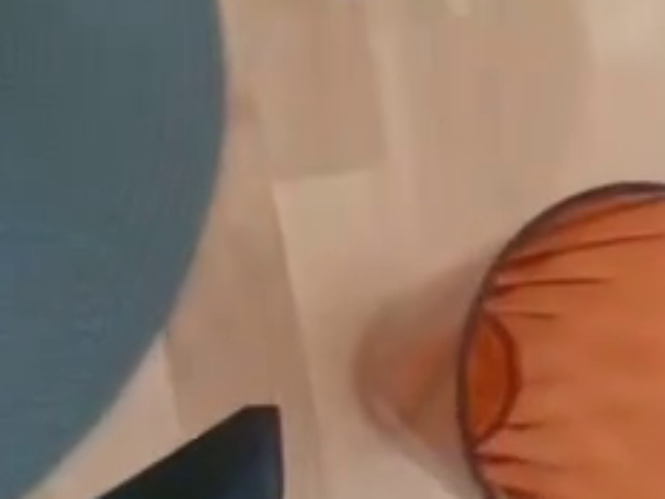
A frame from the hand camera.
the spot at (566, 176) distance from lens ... 37.3 cm
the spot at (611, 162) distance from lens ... 37.9 cm
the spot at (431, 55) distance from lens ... 36.7 cm
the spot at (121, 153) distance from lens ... 33.4 cm
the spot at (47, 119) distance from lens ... 32.9 cm
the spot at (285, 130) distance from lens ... 35.0 cm
